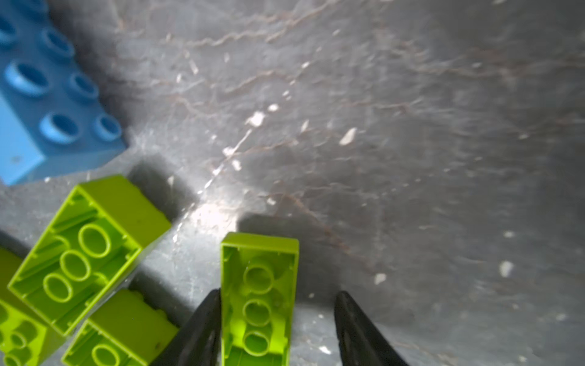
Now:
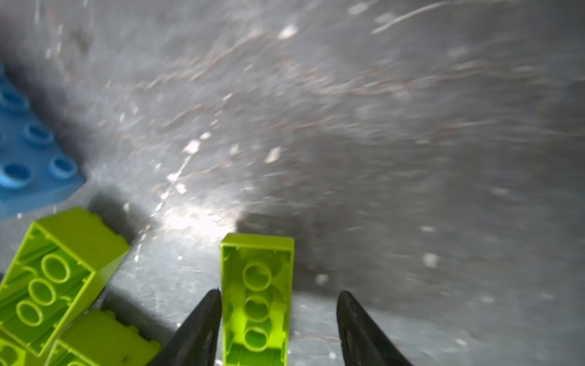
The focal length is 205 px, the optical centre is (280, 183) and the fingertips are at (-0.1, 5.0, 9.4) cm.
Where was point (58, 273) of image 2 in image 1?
[96, 246]
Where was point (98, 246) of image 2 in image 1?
[143, 220]
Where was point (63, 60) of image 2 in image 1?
[117, 4]
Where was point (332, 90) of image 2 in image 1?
[430, 68]
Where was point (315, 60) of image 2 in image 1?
[415, 31]
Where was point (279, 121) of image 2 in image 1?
[362, 98]
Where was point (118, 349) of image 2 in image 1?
[149, 334]
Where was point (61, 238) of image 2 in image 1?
[105, 207]
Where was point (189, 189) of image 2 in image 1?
[245, 166]
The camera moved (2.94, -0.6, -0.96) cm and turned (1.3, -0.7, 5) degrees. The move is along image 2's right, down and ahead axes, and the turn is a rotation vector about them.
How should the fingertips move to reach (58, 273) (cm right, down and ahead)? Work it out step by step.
Same point in image 1: (96, 246)
Lens distortion: small
With the camera's turn undone = (96, 246) rotated by (-1.3, 0.7, -5) degrees = (105, 266)
Disparity in x = 105 - 58 = 47 px
Pixels from centre = 105 - 280 = -175 px
Depth = (focal length × move right - pixels from centre × move ahead) / disparity = (205 × 2.94 - (-175) × (-0.96)) / 47 = (602.7 - 168) / 47 = 434.7 / 47 = 9.2 cm
Right of the camera ≈ -10.0 cm
Down from the camera ≈ 3.8 cm
From the fingertips = (right, down, depth) - fingertips = (-10.0, 3.8, 9.2) - (-0.1, 5.0, 9.4) = (-9.9, -1.2, -0.2) cm
Would the fingertips close on that exact spot? no
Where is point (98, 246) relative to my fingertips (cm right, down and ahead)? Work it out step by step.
Same point in image 1: (143, 220)
Lens distortion: small
With the camera's turn undone = (143, 220) rotated by (-1.3, 0.7, -5) degrees = (150, 236)
Disparity in x = 150 - 98 = 52 px
Pixels from centre = 150 - 280 = -130 px
Depth = (focal length × move right - pixels from centre × move ahead) / disparity = (205 × 2.94 - (-130) × (-0.96)) / 52 = (602.7 - 124.8) / 52 = 477.9 / 52 = 9.2 cm
Right of the camera = (x - centre x) × depth / focal length = (98 - 280) × 9.2 / 205 = -8.2 cm
Down from the camera = (y - centre y) × depth / focal length = (246 - 183) × 9.2 / 205 = 2.8 cm
From the fingertips = (right, down, depth) - fingertips = (-8.2, 2.8, 9.2) - (-0.1, 5.0, 9.4) = (-8.1, -2.2, -0.2) cm
Would the fingertips close on that exact spot? no
